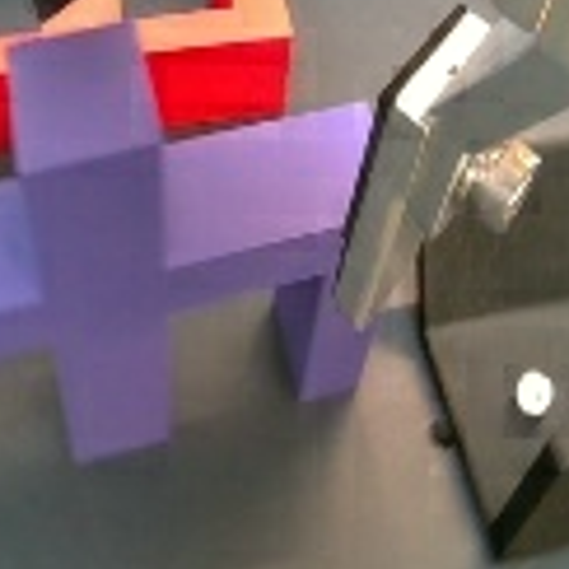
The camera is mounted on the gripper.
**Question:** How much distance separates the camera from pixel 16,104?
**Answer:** 5.8 inches

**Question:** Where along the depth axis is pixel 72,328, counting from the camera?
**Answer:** 6.9 inches

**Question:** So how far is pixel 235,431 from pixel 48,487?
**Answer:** 2.3 inches

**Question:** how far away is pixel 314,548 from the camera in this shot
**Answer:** 8.6 inches

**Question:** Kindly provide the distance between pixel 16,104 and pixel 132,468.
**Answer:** 4.1 inches

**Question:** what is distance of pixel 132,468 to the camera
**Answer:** 8.7 inches

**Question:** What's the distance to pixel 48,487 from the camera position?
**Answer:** 8.5 inches

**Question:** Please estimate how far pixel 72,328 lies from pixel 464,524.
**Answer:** 4.9 inches

